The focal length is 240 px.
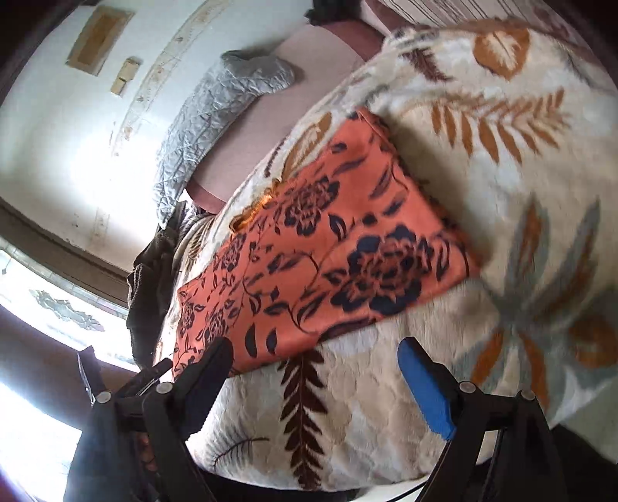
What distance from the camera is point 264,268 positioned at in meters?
0.257

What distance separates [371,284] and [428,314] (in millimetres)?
43

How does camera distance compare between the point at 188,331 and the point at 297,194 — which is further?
the point at 188,331

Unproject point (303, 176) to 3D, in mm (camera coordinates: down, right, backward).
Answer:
(-125, -12, -295)

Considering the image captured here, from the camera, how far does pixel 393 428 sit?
12.1cm

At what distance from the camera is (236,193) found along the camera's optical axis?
0.629 metres

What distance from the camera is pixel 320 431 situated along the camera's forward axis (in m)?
0.156

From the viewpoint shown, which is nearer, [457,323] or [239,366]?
[457,323]

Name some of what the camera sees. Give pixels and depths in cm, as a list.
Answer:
- blanket (502,232): 11.1 cm

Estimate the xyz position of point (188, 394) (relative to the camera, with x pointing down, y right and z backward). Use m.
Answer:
(0.044, -0.045, -0.069)

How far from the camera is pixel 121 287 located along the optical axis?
1096mm

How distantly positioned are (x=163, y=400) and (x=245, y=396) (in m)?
0.199

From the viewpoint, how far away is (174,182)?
0.607 m

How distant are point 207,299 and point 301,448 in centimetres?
28.7

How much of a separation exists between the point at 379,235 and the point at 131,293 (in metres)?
0.953

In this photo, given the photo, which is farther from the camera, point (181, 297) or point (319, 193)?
point (181, 297)

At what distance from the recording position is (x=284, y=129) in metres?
0.582

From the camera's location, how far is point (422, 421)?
4.34 inches
